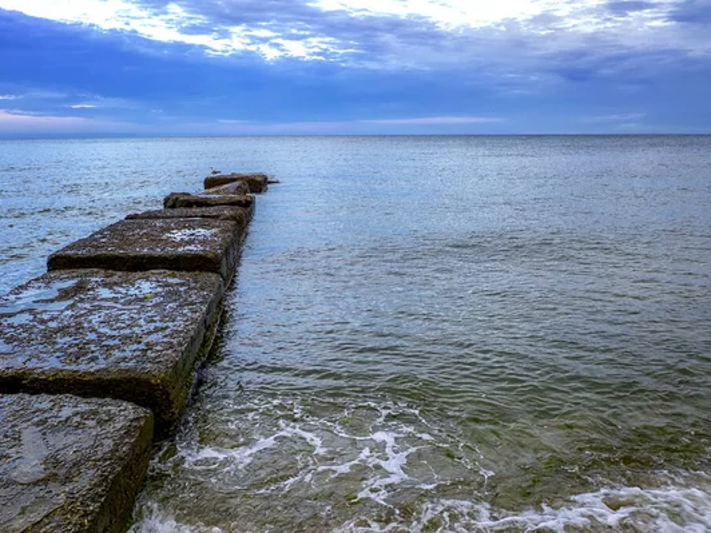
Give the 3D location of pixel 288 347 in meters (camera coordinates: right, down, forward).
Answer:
(-0.70, 0.84, 6.21)

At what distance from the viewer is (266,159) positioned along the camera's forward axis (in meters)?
57.0

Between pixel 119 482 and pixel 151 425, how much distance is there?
24.3 inches

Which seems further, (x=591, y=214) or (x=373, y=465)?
(x=591, y=214)

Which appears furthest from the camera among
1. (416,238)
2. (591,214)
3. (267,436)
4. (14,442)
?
(591,214)

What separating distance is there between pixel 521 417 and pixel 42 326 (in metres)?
3.86

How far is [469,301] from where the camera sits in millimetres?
7816

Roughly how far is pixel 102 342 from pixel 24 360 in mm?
521

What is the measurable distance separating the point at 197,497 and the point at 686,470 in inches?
124

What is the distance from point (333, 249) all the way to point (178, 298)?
245 inches

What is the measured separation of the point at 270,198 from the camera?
21971 mm

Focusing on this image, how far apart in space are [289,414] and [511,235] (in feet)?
30.7

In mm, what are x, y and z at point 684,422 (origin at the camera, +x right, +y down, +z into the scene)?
(2506, 1190, 4647)

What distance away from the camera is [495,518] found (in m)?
3.46

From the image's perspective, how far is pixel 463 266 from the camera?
9.96 metres

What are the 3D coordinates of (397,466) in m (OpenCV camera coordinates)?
(0.28, 1.32, 3.98)

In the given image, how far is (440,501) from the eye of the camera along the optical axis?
3.63 m

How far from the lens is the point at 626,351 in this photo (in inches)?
237

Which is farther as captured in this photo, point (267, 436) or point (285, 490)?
point (267, 436)

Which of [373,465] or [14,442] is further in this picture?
[373,465]

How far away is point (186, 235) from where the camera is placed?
28.3 feet

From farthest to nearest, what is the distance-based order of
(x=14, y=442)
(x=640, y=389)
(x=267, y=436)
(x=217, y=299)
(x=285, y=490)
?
(x=217, y=299) → (x=640, y=389) → (x=267, y=436) → (x=285, y=490) → (x=14, y=442)

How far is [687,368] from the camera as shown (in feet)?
18.6
